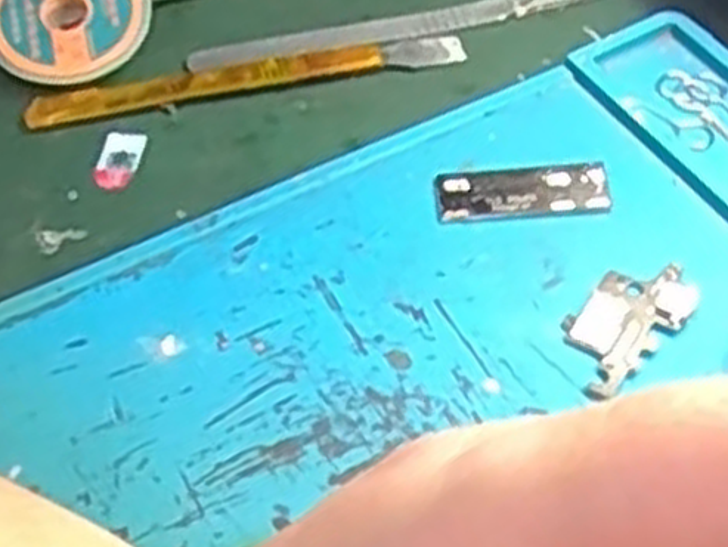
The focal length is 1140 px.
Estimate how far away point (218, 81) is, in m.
0.311
